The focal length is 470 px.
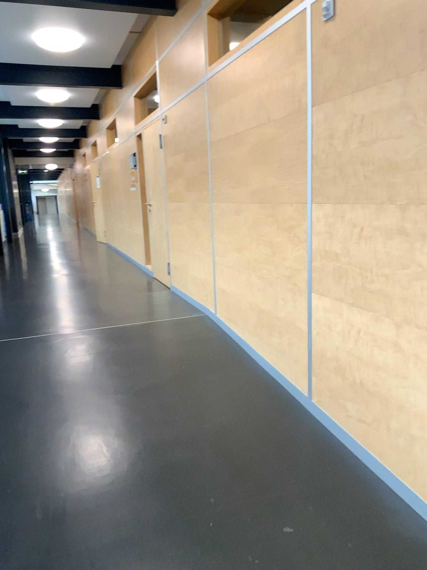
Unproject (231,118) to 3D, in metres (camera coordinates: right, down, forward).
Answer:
(0.14, -1.19, 3.50)

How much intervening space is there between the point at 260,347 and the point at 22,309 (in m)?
2.57

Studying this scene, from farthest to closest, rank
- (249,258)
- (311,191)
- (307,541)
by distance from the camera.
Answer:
(249,258)
(311,191)
(307,541)

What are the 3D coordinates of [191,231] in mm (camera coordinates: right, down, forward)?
(-207, -458, 4590)

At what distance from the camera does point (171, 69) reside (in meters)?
4.49

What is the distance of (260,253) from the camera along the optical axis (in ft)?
10.6

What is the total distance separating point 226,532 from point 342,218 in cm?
150

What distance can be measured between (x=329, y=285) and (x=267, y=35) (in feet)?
5.03

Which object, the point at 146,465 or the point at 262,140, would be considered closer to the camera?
the point at 146,465

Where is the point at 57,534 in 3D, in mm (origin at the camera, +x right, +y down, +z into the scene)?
(-619, 1022, 1890)

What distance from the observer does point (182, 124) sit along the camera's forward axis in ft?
15.1

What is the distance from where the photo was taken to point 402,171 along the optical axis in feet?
6.21

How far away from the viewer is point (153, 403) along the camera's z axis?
2912 mm

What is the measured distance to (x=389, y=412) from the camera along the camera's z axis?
210 centimetres

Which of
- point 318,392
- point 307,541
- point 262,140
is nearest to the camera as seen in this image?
point 307,541

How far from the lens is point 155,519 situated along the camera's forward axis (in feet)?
6.46

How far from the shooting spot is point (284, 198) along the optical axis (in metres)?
2.86

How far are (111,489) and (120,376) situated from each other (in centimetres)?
118

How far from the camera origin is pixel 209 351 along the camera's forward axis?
12.0ft

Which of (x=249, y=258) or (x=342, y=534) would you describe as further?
(x=249, y=258)

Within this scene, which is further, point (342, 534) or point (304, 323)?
point (304, 323)

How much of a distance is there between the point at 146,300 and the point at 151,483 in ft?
9.42

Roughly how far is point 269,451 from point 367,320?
836 mm
